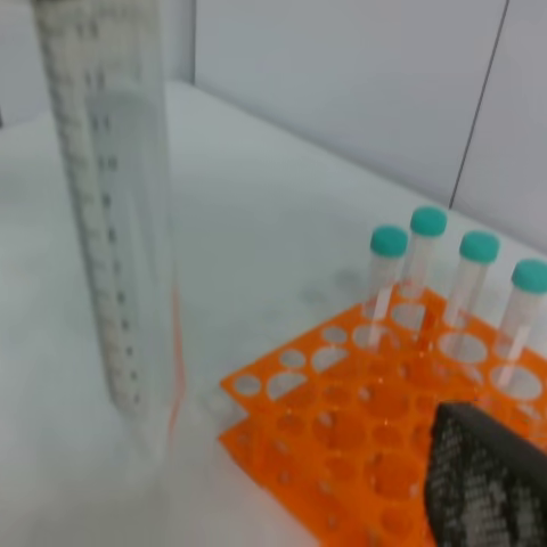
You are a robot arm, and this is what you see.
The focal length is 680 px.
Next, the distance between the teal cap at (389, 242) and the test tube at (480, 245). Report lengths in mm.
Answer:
51 mm
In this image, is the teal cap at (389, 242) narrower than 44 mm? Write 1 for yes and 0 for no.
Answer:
1
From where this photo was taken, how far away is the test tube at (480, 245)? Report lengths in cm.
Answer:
40.5 cm
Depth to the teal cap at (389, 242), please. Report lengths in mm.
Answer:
412 mm
